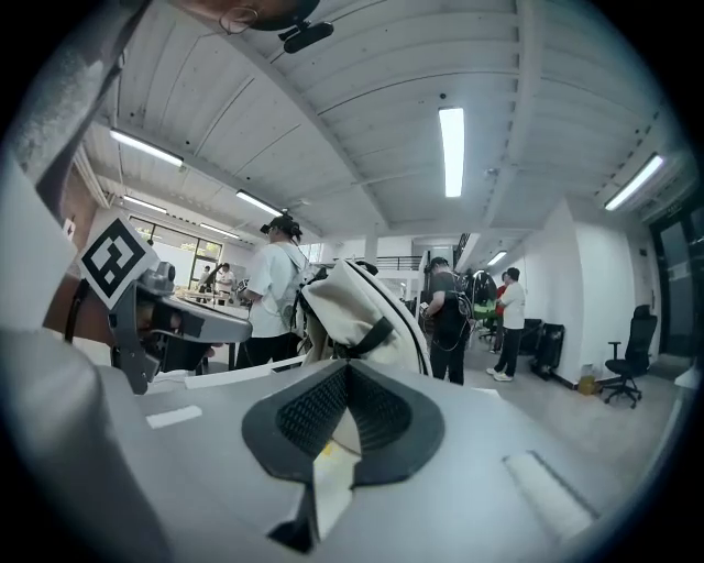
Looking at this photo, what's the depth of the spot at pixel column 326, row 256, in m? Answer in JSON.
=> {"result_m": 4.809}
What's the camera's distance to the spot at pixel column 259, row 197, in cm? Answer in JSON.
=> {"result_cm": 273.0}
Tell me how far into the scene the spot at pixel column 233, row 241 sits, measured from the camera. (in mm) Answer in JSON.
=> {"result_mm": 4695}
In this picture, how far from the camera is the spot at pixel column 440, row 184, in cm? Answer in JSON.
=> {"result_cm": 207.9}
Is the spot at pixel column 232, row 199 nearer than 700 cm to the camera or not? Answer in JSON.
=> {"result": true}
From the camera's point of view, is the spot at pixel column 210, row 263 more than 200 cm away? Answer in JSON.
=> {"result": true}
